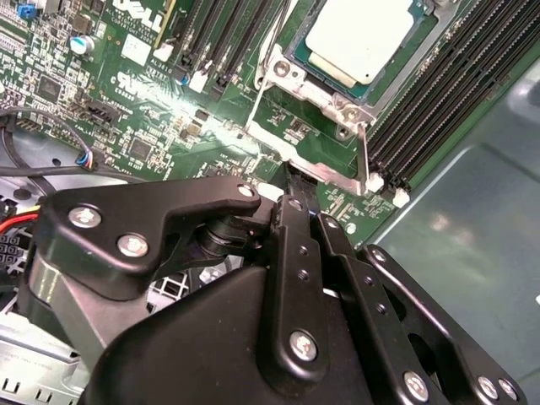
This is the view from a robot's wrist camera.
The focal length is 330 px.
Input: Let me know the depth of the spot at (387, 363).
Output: About 0.069 m from the camera.
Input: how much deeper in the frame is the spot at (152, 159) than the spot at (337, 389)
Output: The spot at (152, 159) is farther by 0.144 m.
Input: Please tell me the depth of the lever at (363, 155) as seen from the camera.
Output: Somewhere near 0.196 m.
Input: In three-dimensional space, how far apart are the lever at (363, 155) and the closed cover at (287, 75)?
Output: approx 0.064 m
